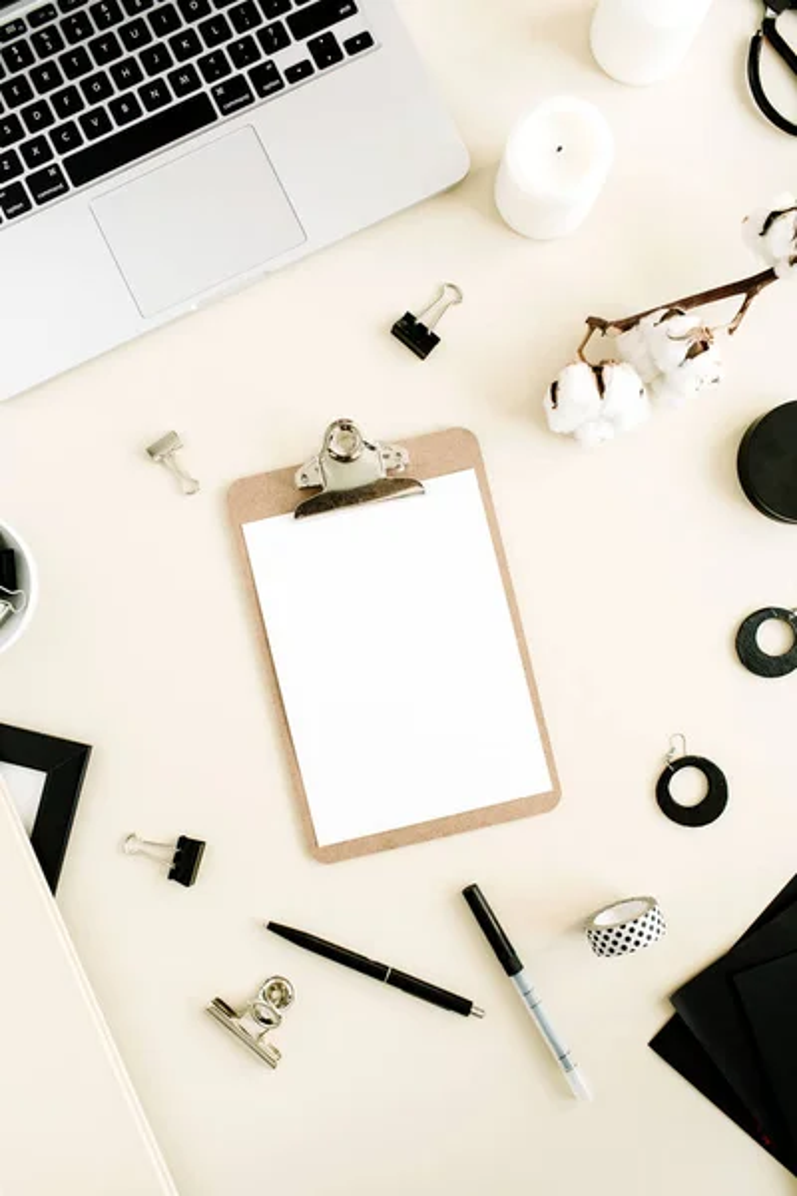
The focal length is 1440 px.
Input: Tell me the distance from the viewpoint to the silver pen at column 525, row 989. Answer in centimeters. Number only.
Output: 85.9
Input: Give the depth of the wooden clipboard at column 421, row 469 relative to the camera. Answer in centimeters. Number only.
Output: 86.7
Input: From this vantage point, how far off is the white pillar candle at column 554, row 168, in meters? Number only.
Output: 0.827
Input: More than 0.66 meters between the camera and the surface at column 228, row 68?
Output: Yes.
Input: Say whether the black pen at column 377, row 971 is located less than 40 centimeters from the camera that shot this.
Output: No.
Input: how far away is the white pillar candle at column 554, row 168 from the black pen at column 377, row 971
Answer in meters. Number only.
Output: 0.481
